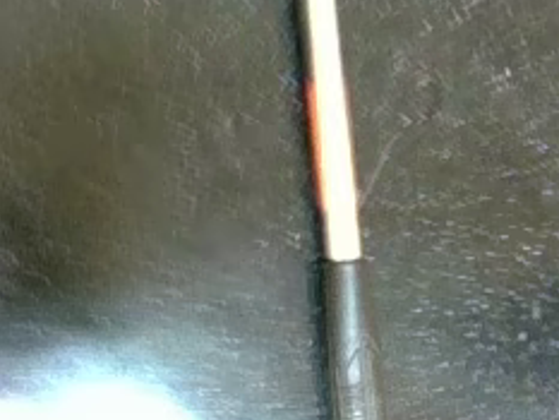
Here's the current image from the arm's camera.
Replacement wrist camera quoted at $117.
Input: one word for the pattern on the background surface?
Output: Speckled
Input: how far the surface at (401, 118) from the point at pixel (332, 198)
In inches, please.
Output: ~1.3 inches
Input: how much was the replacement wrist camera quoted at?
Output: $117
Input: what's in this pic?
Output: A thin rod, pale with an orange-red edge on its upper part and dark grey below, lying on a dark surface with a bright glare at the bottom left.
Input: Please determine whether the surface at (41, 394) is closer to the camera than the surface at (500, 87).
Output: yes
